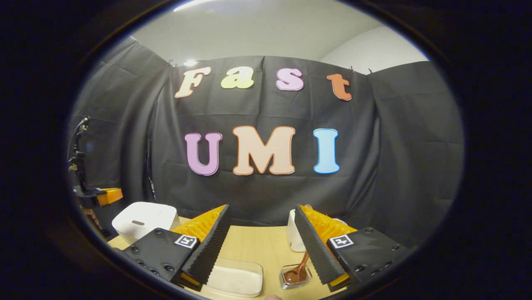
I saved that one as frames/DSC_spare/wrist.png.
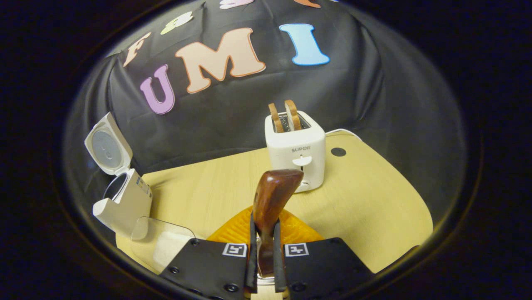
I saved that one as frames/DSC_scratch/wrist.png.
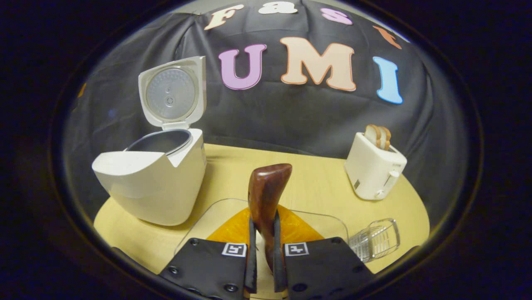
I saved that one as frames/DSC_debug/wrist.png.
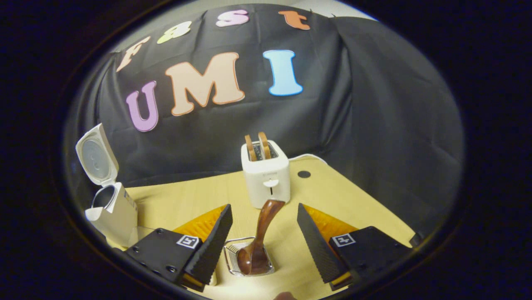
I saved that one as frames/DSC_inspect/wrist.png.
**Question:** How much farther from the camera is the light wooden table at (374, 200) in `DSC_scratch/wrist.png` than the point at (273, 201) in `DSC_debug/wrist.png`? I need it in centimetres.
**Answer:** 14.3

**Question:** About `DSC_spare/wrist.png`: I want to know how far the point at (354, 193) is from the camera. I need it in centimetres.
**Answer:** 73.0

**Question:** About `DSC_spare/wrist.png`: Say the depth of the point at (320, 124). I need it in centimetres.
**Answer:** 83.2

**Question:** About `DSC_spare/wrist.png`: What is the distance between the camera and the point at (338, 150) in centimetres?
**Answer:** 79.2

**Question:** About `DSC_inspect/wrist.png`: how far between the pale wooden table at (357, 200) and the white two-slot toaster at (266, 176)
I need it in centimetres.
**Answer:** 32.9

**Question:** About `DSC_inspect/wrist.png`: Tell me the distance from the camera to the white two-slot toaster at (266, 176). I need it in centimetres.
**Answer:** 32.4

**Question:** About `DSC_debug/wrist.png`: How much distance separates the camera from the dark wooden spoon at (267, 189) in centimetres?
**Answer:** 8.5

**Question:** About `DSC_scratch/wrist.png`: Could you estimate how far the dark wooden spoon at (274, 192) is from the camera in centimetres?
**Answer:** 8.1

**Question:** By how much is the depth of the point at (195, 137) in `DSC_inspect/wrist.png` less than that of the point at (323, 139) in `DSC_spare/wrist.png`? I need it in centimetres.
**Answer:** 18.7

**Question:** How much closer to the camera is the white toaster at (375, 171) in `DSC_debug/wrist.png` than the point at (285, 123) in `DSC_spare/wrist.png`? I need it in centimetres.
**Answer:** 53.7

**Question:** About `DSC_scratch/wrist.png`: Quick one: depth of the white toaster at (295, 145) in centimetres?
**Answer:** 24.7

